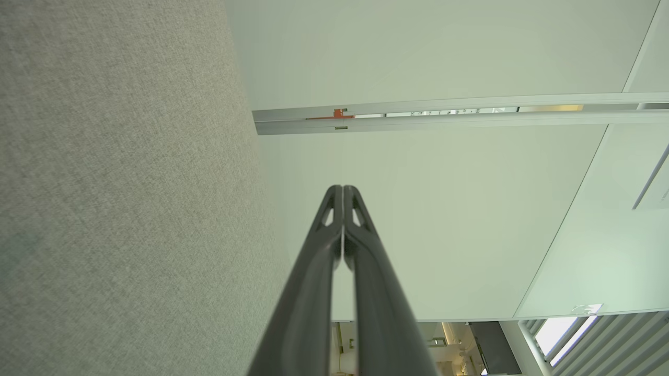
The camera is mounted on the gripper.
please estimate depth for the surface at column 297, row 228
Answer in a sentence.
The camera is 35.5 in from the surface at column 297, row 228.
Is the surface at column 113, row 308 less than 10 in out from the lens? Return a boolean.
true
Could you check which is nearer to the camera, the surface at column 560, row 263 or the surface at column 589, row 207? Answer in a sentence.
It's the surface at column 589, row 207.
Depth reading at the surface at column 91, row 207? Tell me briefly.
5.3 in from the camera.
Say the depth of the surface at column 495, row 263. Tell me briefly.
Somewhere near 35.5 in.
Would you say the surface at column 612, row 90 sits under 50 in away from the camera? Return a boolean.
true
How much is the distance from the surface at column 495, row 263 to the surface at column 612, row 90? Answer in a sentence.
It's about 24.4 in.
